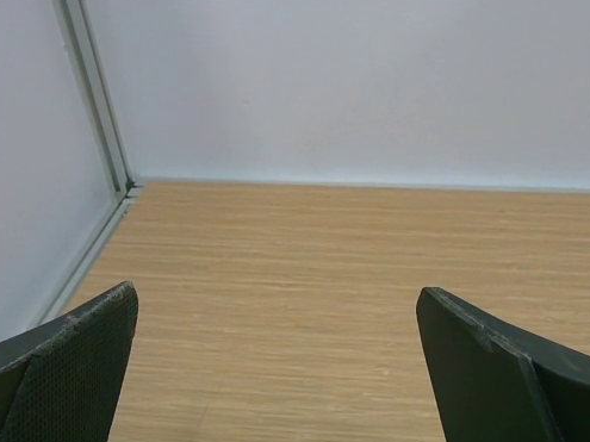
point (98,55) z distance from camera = 619 mm
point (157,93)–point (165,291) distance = 292 mm
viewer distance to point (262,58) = 610 mm
